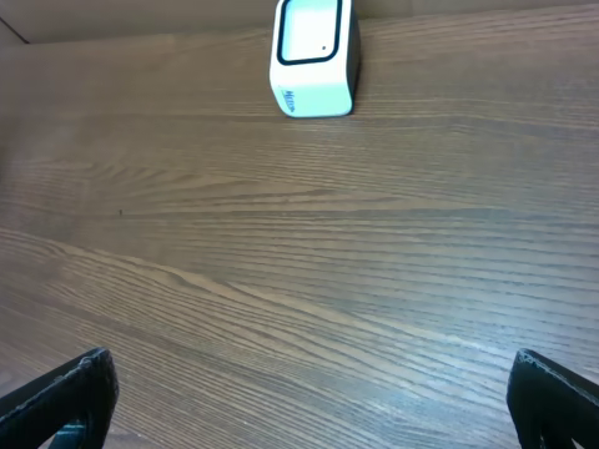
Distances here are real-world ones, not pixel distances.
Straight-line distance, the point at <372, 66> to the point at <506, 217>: 24.5 cm.
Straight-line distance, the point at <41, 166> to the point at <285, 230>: 44.8 cm.
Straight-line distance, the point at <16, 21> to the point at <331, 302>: 92.8 cm.
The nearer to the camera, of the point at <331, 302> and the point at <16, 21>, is the point at <331, 302>.
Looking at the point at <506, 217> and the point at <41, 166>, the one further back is the point at <41, 166>.
